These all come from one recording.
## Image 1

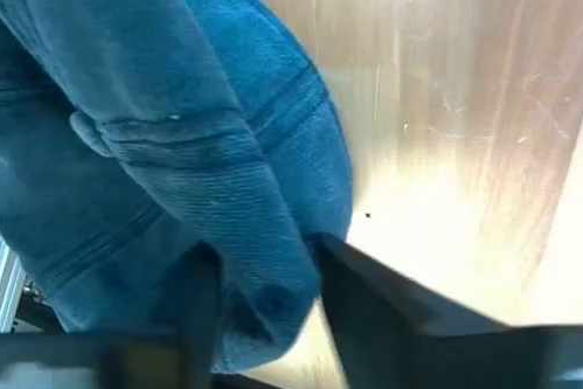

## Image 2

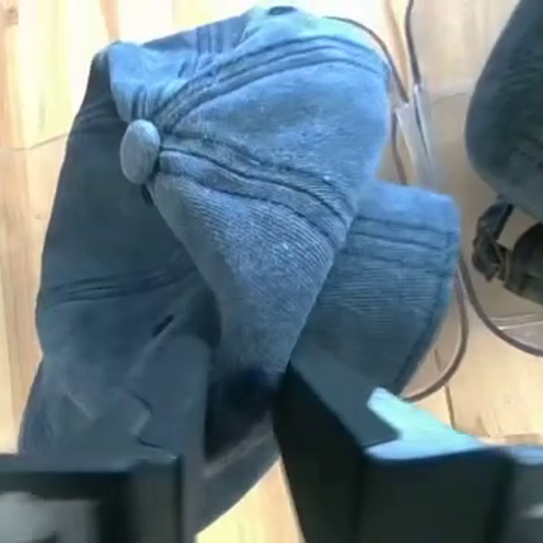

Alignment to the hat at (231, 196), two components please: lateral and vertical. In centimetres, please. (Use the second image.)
left: 0.4, up: 3.4
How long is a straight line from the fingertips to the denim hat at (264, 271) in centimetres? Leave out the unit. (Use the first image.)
1.5
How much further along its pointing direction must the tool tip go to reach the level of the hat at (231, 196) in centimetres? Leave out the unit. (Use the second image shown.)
0.9
